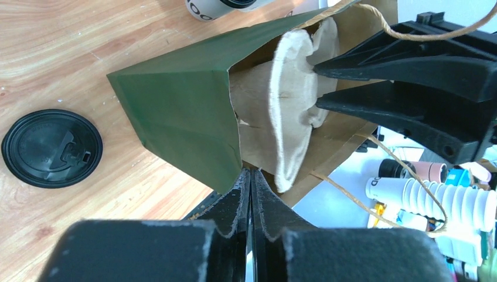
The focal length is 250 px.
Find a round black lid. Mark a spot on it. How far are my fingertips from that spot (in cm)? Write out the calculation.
Where the fingertips would meet: pixel (250, 173), depth ~ 14.9 cm
Round black lid: pixel (52, 146), depth ~ 29.7 cm
Ahead = object depth - fingertip depth = 29.7 - 14.9 = 14.8 cm
Right of the fingertips ~ -23.6 cm
Down from the fingertips ~ -1.4 cm
Total distance = sqrt(ahead**2 + right**2 + down**2) = sqrt(14.8**2 + (-23.6)**2 + (-1.4)**2) = 27.9 cm
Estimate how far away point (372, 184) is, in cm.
71.9
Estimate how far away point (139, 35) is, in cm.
36.2
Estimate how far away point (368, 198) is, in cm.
75.0
